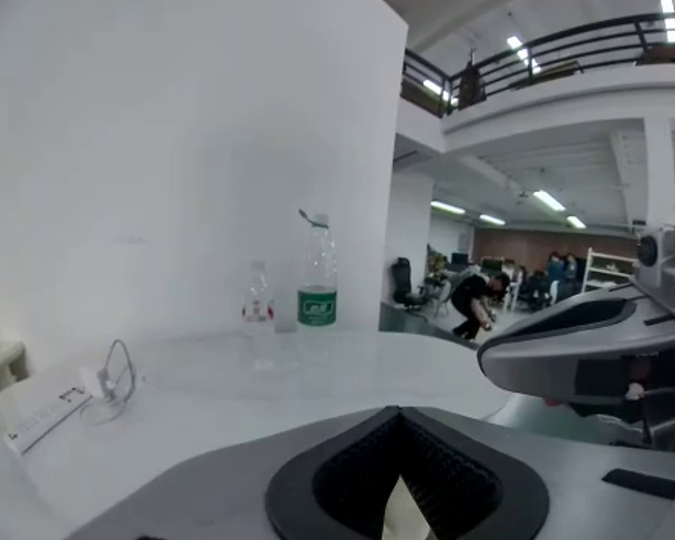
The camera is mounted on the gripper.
Could you work out the distance between the spot at (x=269, y=401) and the spot at (x=388, y=399) in centimeters?
Answer:
21.6
Check whether the distance from the camera to the spot at (x=325, y=163) is below 100 centimetres. Yes or no?
Answer:
Yes
Which is the more distant of the spot at (x=559, y=131) and the spot at (x=269, y=401)?
Answer:
spot at (x=559, y=131)
Which of the spot at (x=419, y=184) and the spot at (x=424, y=117) is at the front, depth-wise?
Answer:
spot at (x=424, y=117)
